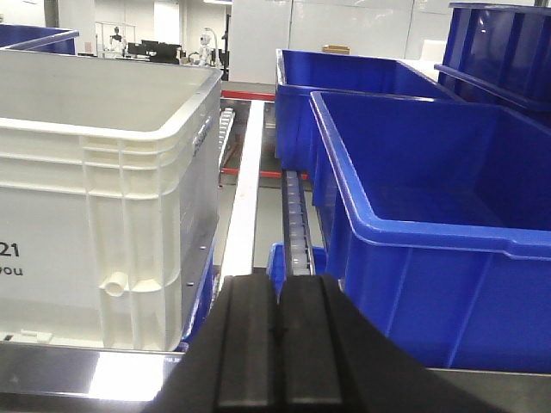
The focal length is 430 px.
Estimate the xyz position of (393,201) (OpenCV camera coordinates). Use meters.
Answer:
(0.216, 0.015, 0.788)

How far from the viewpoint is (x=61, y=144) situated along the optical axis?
31.6 centimetres

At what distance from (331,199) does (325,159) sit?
7.9 cm

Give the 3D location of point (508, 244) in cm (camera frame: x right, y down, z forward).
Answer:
(18.6, 4.1, 34.4)

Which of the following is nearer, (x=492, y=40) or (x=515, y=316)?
(x=515, y=316)

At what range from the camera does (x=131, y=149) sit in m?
0.319

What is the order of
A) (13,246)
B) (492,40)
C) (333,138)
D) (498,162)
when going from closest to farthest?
(13,246) → (333,138) → (498,162) → (492,40)

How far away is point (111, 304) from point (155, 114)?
29.6 cm

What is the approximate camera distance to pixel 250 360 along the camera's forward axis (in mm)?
80

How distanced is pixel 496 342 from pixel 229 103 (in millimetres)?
1017

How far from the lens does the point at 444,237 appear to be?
34.1 cm

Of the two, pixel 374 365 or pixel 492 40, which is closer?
pixel 374 365

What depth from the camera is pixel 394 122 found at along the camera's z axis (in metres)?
0.787

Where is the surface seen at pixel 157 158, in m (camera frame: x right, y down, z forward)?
(-0.091, -0.027, 0.330)

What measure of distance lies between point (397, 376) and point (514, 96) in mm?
908

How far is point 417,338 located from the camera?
1.298 ft

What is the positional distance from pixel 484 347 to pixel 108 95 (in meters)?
0.536

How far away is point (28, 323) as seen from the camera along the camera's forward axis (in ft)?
1.307

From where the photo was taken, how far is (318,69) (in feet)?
4.006

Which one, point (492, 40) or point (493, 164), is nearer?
point (493, 164)

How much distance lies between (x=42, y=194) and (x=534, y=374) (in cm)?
45.9

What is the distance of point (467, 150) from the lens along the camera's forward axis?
809mm

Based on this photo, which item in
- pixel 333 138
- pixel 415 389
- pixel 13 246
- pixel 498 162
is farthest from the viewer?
pixel 498 162
